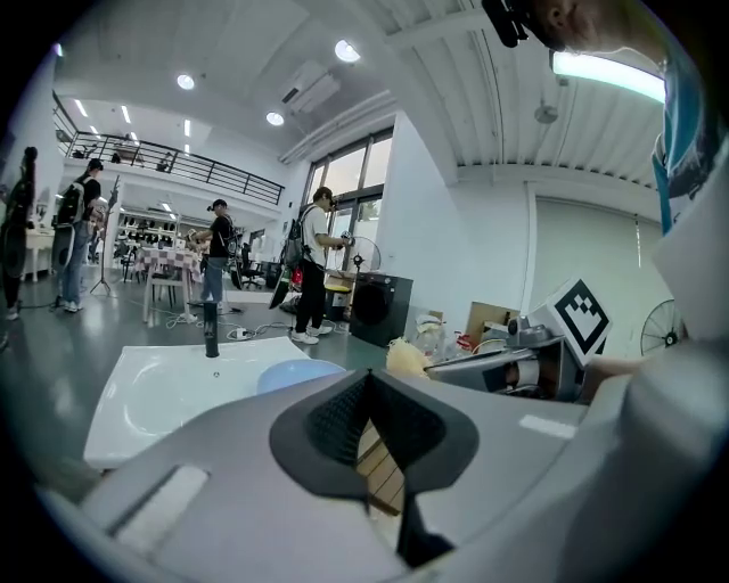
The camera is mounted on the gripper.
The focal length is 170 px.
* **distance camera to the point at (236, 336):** 1.40 metres
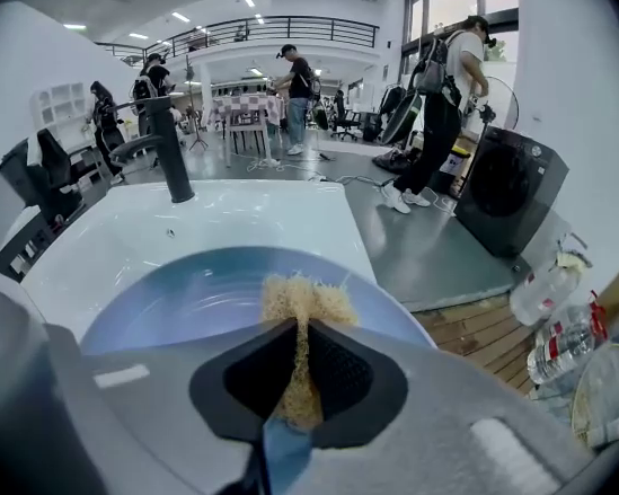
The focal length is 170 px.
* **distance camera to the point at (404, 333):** 0.10 metres
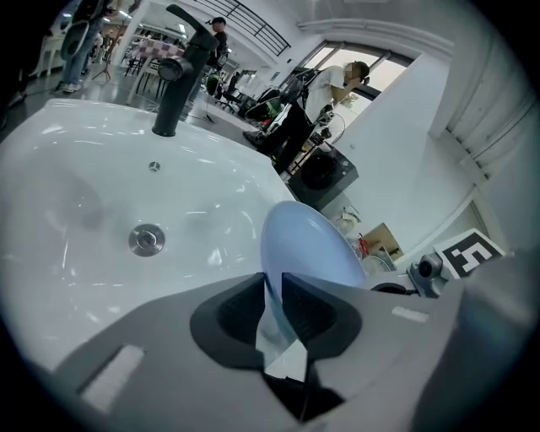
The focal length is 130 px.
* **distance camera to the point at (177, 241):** 0.11 metres
